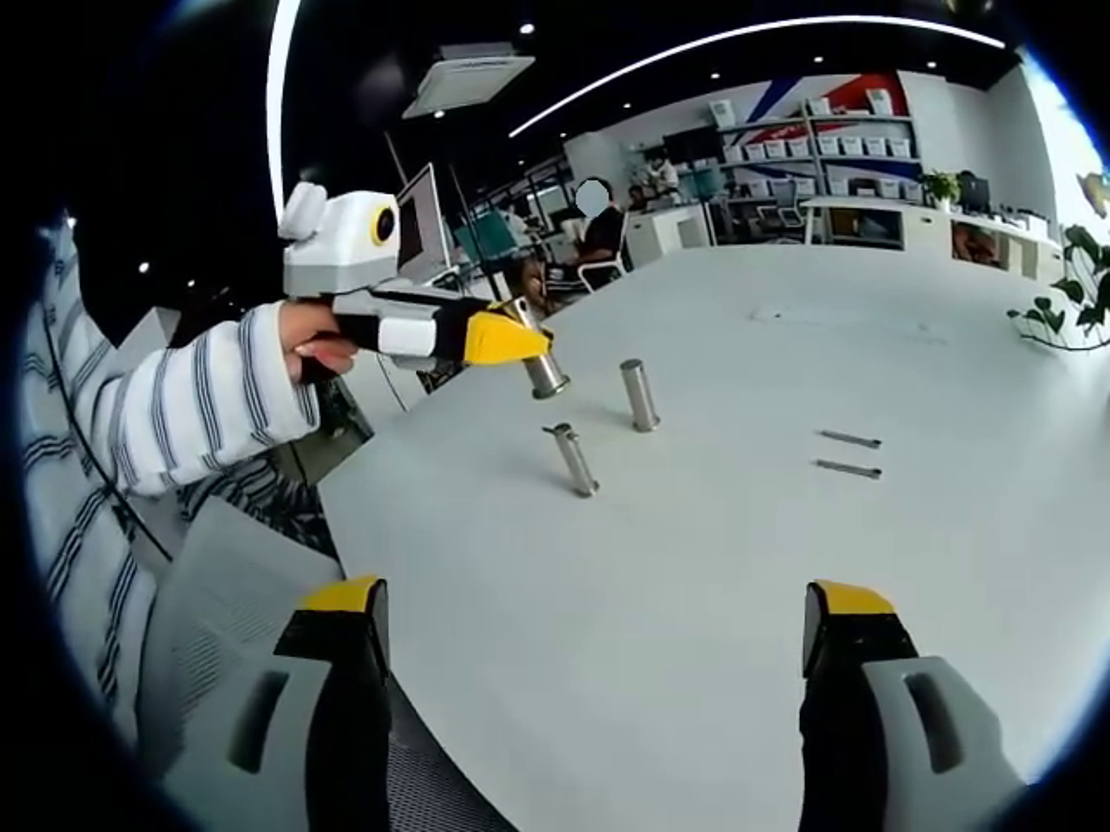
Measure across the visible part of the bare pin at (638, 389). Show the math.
True span ≈ 6.7 cm
Opposite edges: (632, 358), (647, 430)
Apparent span = √((647 − 632)² + (430 − 358)²) = 74 px
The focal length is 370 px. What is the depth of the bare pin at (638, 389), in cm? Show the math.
Distance from the camera = focal length × true span / apparent span = 370 × 6.7 / 74 = 33.5 cm
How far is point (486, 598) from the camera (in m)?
0.230
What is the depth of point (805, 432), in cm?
26.1
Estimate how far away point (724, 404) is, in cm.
32.9
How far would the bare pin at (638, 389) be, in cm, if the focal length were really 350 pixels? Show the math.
Distance from the camera = focal length × true span / apparent span = 350 × 6.7 / 74 = 31.7 cm
